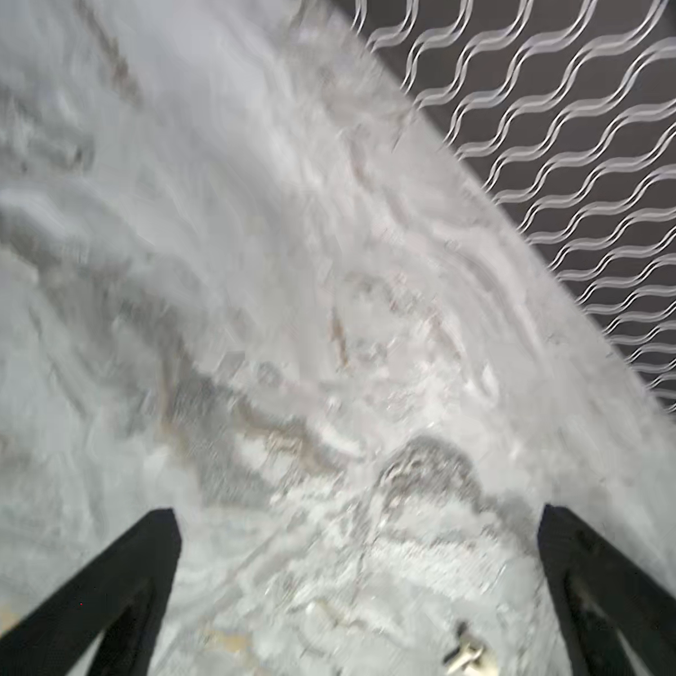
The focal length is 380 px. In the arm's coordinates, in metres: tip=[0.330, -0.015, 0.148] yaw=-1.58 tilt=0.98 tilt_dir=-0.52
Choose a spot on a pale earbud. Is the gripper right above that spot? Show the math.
Pale earbud: pixel (468, 652)
Where the gripper would land: (199, 497)
Gap right in the image ≈ 0.206 m
Gap up in the image ≈ -0.110 m
Image right, in the arm's axes = (cos(yaw), sin(yaw)) = (cos(-1.58), sin(-1.58)) = (-0.009, -1.000)
Image up, in the arm's axes = (-sin(yaw), cos(yaw)) = (1.000, -0.009)
Move = gap right × image right + gap up × image up = 0.206 × (-0.009, -1.000) + (-0.110) × (1.000, -0.009) = (-0.112, -0.205) m
Goal = tip + move = (0.330, -0.015) + (-0.112, -0.205) = (0.218, -0.220) m
Length of the move = √((-0.112)² + (-0.205)²) = 0.234 m
Lined up (within 0.02 m)? 0.234 ≥ 0.02, so no
